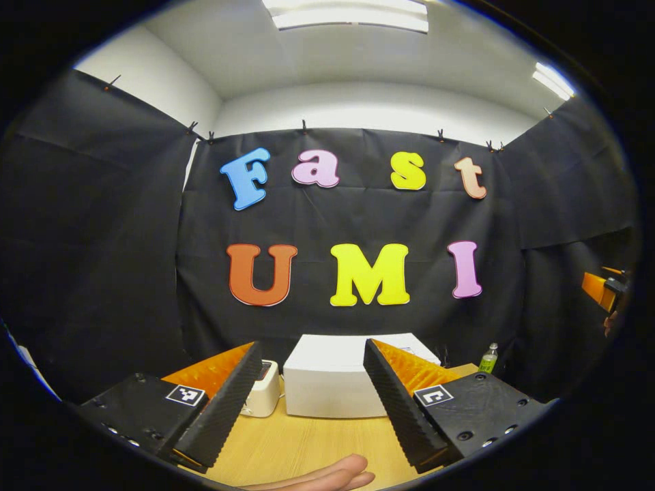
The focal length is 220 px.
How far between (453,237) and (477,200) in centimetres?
30.5

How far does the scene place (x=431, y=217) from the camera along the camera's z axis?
0.932 metres

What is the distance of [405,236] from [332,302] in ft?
1.490

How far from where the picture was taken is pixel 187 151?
883 mm

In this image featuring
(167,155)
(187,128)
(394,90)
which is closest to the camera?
(167,155)

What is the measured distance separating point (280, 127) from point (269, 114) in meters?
0.693

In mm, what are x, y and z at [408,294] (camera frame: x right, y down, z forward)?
(345, 237, 861)

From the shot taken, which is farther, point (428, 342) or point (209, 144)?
point (209, 144)

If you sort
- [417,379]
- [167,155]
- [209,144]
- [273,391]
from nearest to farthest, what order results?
[417,379], [273,391], [167,155], [209,144]

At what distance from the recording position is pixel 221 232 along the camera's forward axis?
2.944 feet

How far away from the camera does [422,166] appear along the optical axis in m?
0.985

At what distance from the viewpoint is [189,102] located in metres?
1.192

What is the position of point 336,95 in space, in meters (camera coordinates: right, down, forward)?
(0.101, -1.501, 1.496)

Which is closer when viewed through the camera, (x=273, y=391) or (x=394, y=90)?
(x=273, y=391)

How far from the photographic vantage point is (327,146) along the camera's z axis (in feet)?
3.289

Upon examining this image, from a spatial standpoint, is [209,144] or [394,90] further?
[394,90]

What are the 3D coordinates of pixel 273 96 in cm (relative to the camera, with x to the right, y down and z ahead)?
(-47.8, -159.2, 154.5)

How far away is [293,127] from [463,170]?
0.971 meters

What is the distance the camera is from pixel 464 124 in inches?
49.60

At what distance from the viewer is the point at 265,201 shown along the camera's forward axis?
3.090 ft

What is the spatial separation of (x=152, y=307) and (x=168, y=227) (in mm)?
412

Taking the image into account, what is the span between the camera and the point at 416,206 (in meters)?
0.945

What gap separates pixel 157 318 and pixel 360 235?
0.983m
